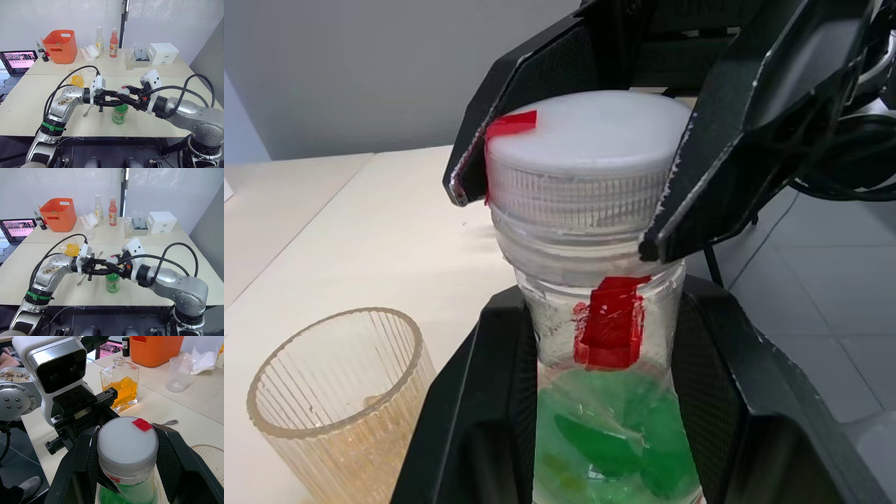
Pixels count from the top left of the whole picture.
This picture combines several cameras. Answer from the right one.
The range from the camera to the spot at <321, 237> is 45 cm.
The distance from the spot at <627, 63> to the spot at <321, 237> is 44 cm.
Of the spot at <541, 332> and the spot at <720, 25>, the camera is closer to the spot at <541, 332>.
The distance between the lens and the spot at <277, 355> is 18 cm.
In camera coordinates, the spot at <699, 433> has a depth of 7 cm.
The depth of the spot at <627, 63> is 11 cm.
